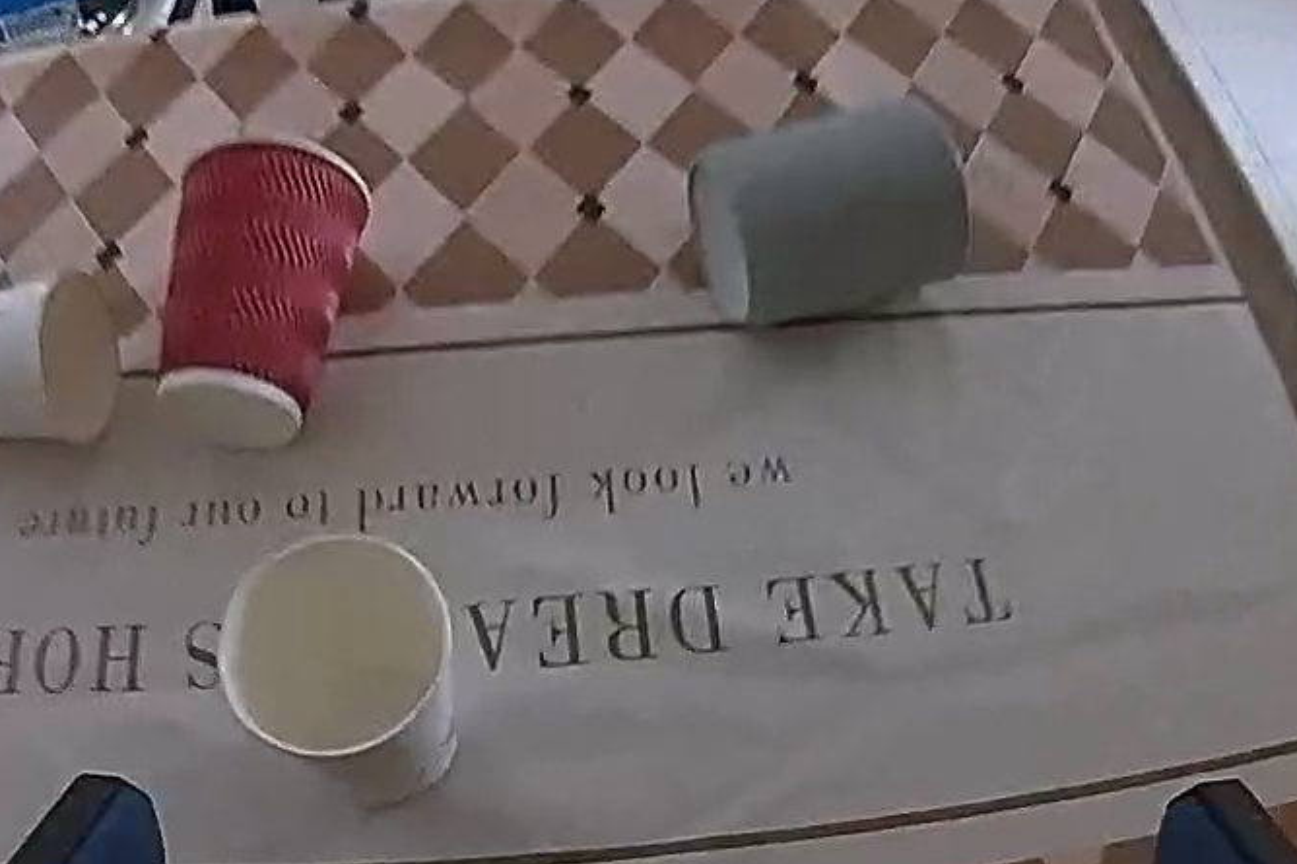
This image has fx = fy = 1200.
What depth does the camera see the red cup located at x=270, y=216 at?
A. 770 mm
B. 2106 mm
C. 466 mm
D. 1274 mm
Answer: C. 466 mm
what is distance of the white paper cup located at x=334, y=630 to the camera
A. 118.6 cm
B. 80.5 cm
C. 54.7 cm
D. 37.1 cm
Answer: D. 37.1 cm
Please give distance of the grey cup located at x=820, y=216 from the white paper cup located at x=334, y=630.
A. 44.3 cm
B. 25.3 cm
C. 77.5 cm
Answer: B. 25.3 cm
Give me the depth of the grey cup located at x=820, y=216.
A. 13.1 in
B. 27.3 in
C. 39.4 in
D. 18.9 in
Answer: D. 18.9 in
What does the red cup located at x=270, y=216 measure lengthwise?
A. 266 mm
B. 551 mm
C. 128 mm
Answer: C. 128 mm
